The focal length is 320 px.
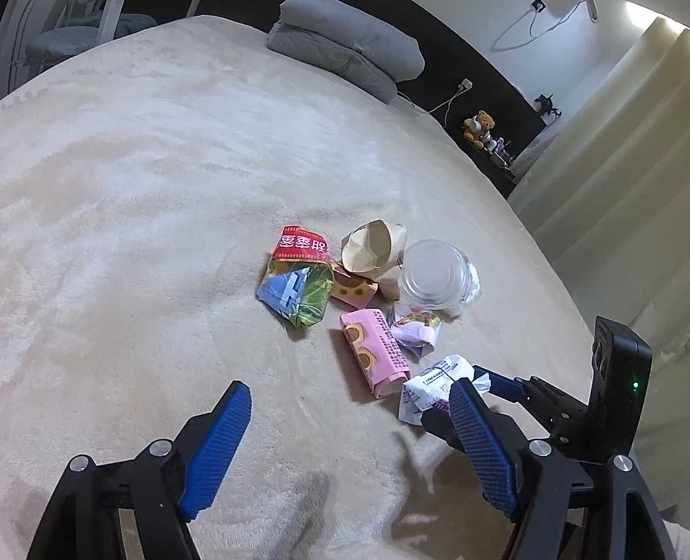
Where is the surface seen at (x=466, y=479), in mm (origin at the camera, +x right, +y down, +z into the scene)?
(104, 167, 215)

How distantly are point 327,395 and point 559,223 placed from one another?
1.992m

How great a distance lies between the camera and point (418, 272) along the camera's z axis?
27.0 centimetres

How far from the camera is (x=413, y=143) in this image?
0.868 m

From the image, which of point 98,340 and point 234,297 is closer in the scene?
point 98,340

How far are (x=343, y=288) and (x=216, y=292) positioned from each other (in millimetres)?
101

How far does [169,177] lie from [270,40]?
1.230 meters

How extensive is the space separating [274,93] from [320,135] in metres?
0.195

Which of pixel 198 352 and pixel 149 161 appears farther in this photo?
pixel 149 161

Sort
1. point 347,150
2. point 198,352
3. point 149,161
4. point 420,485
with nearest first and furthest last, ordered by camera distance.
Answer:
point 198,352, point 420,485, point 149,161, point 347,150

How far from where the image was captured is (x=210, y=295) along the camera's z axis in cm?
19.5

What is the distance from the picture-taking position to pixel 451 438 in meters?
0.175

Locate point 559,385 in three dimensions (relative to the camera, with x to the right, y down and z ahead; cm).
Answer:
(35.1, 16.5, 40.8)

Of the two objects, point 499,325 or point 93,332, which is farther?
point 499,325

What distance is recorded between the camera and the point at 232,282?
214 millimetres

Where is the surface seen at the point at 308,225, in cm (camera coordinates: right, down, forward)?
(-3.5, -5.4, 30.6)

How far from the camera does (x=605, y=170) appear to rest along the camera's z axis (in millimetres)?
1335

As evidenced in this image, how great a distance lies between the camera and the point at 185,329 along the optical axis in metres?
0.169

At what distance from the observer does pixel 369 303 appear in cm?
28.5

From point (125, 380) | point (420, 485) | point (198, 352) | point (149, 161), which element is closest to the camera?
point (125, 380)

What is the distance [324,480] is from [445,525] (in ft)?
0.395

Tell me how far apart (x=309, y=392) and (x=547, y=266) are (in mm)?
946

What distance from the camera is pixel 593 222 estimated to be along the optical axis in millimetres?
1374
